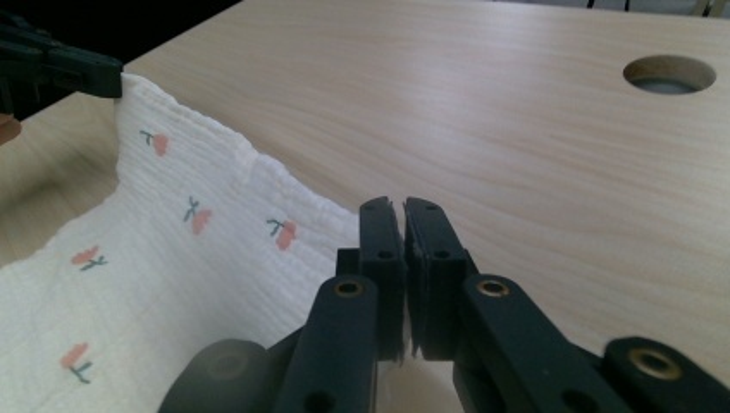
Q1. which one closer to camera, the surface at (24, 246) or the surface at (393, 38)?
A1. Depth-wise, of the surface at (24, 246) and the surface at (393, 38), the nearer is the surface at (24, 246).

Q2. distance from the surface at (680, 62) to the cloth located at (174, 250)?
A2. The distance of the surface at (680, 62) from the cloth located at (174, 250) is about 0.356 m.

Q3. Say the depth of the cloth located at (174, 250).
A3. The estimated depth of the cloth located at (174, 250) from the camera is 0.225 m.

Q4. The surface at (109, 381) or the surface at (680, 62), which one's closer?
A4. Of the surface at (680, 62) and the surface at (109, 381), the one in front from the camera's view is the surface at (109, 381).

